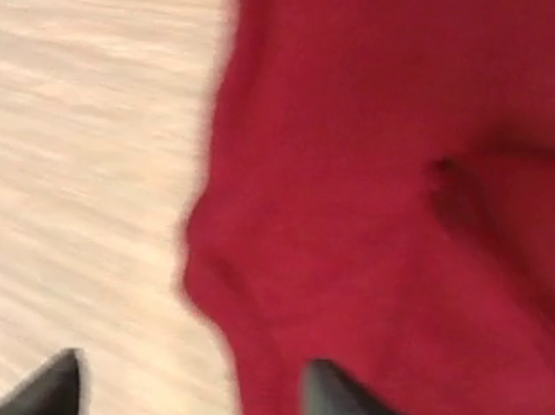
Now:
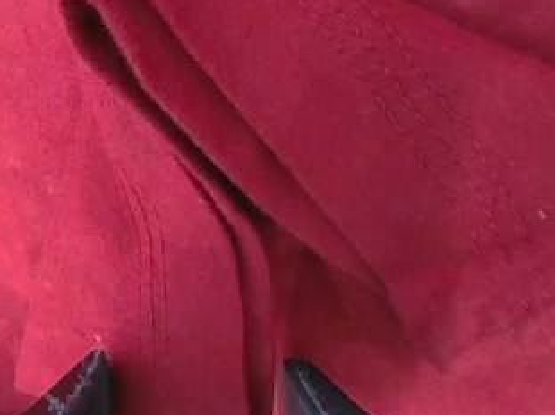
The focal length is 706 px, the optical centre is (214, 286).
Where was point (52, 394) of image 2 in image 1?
on the gripper
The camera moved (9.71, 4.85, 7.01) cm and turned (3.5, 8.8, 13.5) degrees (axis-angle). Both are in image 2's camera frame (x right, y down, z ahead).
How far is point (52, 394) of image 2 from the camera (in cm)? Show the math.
Same point in image 1: it moves with the camera, so can't triangulate
Depth ~ 11.7 cm
